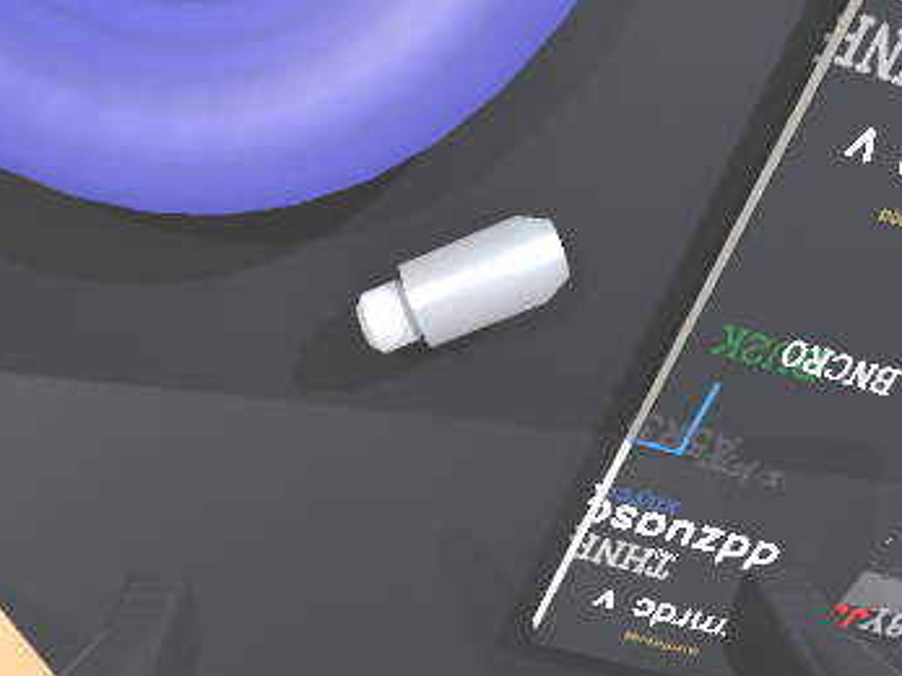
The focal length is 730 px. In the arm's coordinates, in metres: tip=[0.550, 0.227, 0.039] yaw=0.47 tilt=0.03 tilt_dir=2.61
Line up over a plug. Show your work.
Plug: pixel (466, 284)
Where the gripper would land: (440, 361)
Error right in the picture ≈ 0.005 m
Error up in the picture ≈ 0.029 m
Picture right, in the arm's axes = (cos(yaw), sin(yaw)) = (cos(0.47), sin(0.47)) = (0.892, 0.453)
Picture up, in the arm's axes = (-sin(yaw), cos(yaw)) = (-0.453, 0.892)
Move = error right · picture right + error up · picture up = 0.005 · (0.892, 0.453) + 0.029 · (-0.453, 0.892) = (-0.009, 0.028) m
Target = tip + move = (0.550, 0.227) + (-0.009, 0.028) = (0.541, 0.255) m
Distance to move = √((-0.009)² + 0.028²) = 0.029 m
Lined up before moving (within 0.02 m)? 0.029 ≥ 0.02, so no
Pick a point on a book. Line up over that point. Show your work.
Book: pixel (861, 357)
Where the gripper would land: (440, 361)
Error right in the picture ≈ 0.108 m
Error up in the picture ≈ 0.006 m
Picture right, in the arm's axes = (cos(yaw), sin(yaw)) = (cos(0.47), sin(0.47)) = (0.892, 0.453)
Picture up, in the arm's axes = (-sin(yaw), cos(yaw)) = (-0.453, 0.892)
Move = error right · picture right + error up · picture up = 0.108 · (0.892, 0.453) + 0.006 · (-0.453, 0.892) = (0.094, 0.054) m
Target = tip + move = (0.550, 0.227) + (0.094, 0.054) = (0.644, 0.281) m
Distance to move = √(0.094² + 0.054²) = 0.108 m
Lined up before moving (within 0.02 m)? 0.108 ≥ 0.02, so no
